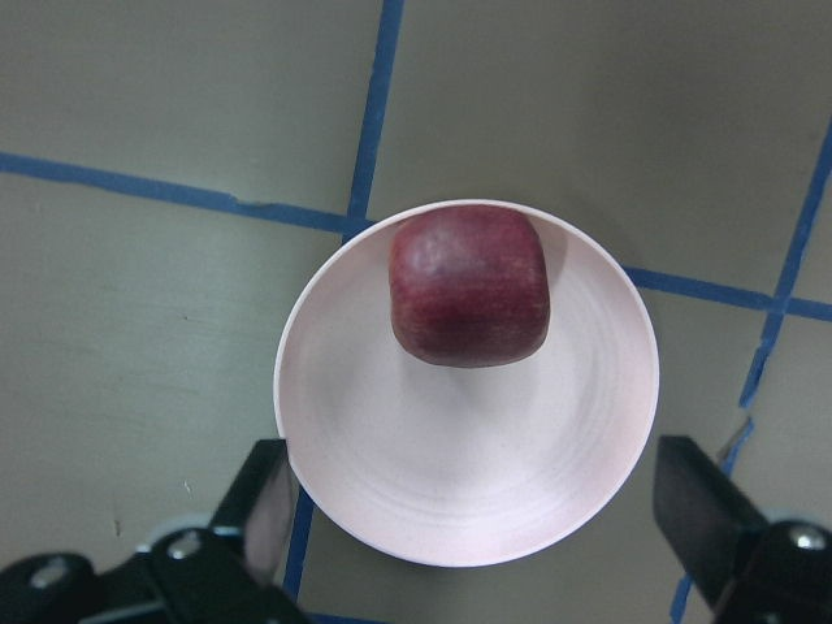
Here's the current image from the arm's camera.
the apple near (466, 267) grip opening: 2.6 inches.
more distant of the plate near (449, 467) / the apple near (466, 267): The plate.
